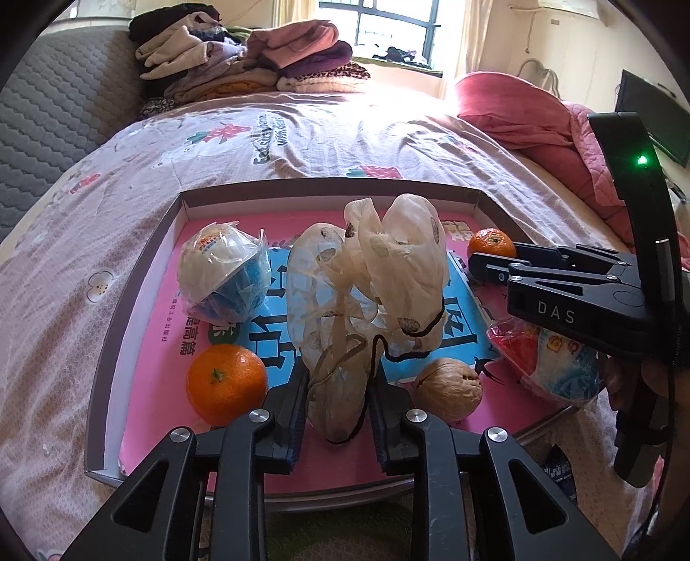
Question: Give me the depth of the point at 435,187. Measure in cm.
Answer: Approx. 23.5 centimeters.

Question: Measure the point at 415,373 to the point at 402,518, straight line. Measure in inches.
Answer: Approx. 3.0 inches.

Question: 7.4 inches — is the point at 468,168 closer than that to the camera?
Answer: No.

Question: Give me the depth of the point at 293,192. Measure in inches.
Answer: Approx. 8.6 inches.

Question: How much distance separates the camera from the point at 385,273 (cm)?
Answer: Approx. 9.2 centimeters.

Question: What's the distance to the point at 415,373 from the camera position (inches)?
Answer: Approx. 5.3 inches.

